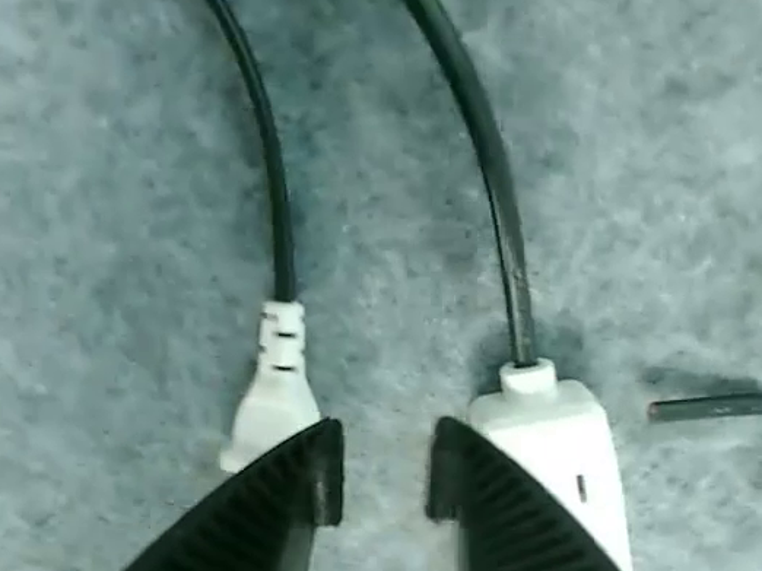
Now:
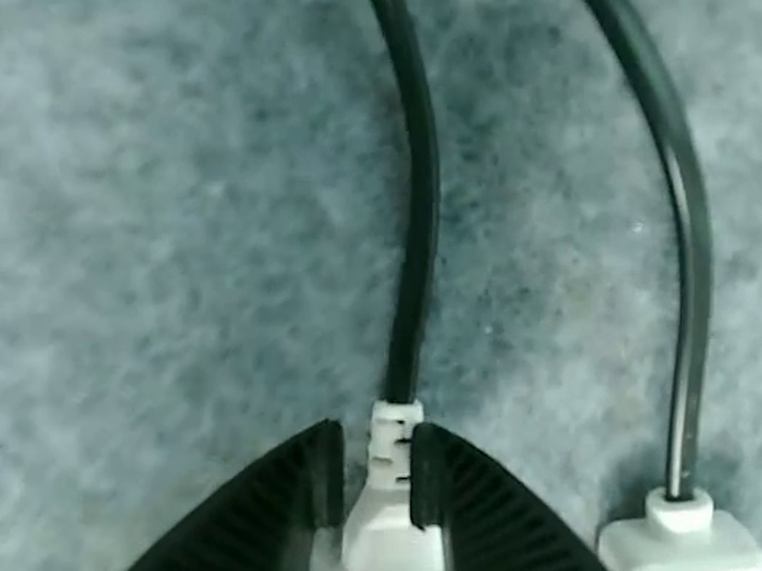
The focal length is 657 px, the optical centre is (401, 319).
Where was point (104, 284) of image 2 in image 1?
[23, 213]
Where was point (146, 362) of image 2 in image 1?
[62, 279]
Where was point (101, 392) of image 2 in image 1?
[30, 308]
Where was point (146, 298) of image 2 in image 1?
[59, 223]
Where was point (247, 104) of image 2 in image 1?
[124, 51]
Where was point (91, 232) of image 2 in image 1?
[8, 169]
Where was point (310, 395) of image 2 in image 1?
[206, 300]
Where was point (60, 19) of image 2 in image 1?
out of view
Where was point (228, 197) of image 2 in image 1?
[117, 131]
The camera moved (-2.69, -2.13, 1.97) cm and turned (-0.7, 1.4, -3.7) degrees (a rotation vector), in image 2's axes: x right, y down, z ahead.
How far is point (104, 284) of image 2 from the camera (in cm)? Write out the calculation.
In image 1: (23, 213)
Lens distortion: small
With the camera's turn undone = (23, 213) rotated by (0.7, -1.4, 3.7) degrees = (9, 178)
Disparity in y = 178 - 284 = -106 px
Pixels from centre = 178 - 319 = -141 px
Depth = (focal length * move down - pixels from centre * move ahead) / disparity = (657 * (-2.13) - (-141) * 1.97) / (-106) = (-1399.41 - (-277.77)) / (-106) = -1121.64 / (-106) = 10.6 cm
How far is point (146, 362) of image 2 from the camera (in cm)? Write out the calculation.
In image 1: (62, 279)
Lens distortion: small
With the camera's turn undone = (62, 279) rotated by (0.7, -1.4, 3.7) degrees = (45, 248)
Disparity in y = 248 - 362 = -114 px
Pixels from centre = 248 - 319 = -71 px
Depth = (focal length * move down - pixels from centre * move ahead) / disparity = (657 * (-2.13) - (-71) * 1.97) / (-114) = (-1399.41 - (-139.87)) / (-114) = -1259.54 / (-114) = 11.0 cm
